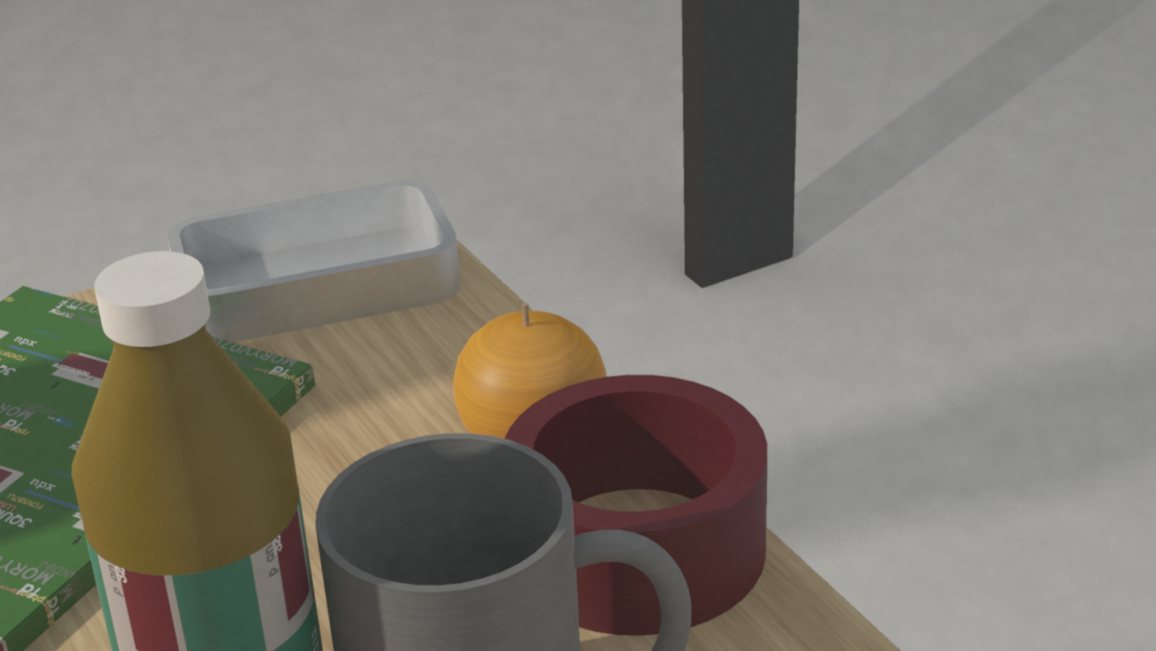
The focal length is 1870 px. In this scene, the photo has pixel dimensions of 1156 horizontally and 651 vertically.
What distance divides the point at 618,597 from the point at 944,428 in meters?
1.525

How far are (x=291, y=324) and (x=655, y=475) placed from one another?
209 mm

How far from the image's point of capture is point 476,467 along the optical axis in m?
0.620

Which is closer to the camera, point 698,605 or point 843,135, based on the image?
point 698,605

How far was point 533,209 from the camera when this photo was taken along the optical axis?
8.609 feet

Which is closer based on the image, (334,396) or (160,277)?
(160,277)

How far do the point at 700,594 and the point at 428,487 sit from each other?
0.386 feet

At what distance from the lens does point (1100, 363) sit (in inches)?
88.35

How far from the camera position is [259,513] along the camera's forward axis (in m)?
0.540

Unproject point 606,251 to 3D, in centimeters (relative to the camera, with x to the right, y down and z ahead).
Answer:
(3.8, -9.9, 251.6)

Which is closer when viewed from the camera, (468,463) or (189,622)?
(189,622)

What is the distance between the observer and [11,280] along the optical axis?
8.250 feet

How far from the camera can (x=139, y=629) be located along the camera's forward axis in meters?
0.552

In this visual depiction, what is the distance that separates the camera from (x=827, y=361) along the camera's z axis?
227.1cm

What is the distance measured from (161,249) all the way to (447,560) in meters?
2.008

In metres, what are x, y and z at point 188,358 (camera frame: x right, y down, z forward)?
(-0.109, 0.009, 0.525)

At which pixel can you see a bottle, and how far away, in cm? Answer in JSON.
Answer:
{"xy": [188, 480], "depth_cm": 52.6}

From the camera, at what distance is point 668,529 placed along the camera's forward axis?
0.658 metres
